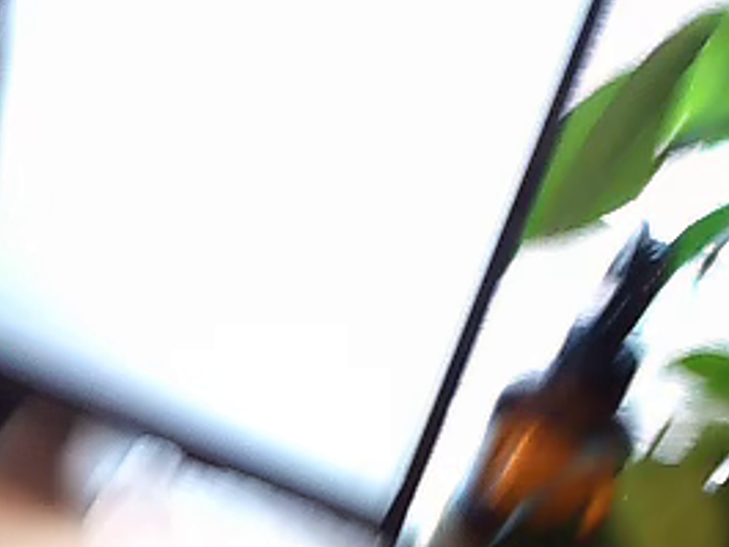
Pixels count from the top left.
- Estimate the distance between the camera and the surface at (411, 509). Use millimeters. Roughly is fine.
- approximately 397 mm
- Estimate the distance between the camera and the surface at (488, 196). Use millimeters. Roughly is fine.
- approximately 343 mm
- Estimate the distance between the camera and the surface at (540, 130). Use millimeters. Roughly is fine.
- approximately 332 mm
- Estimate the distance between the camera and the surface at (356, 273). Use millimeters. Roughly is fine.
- approximately 363 mm
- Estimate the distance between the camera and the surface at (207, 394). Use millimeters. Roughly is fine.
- approximately 396 mm
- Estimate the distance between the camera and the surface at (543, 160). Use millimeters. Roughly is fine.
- approximately 335 mm
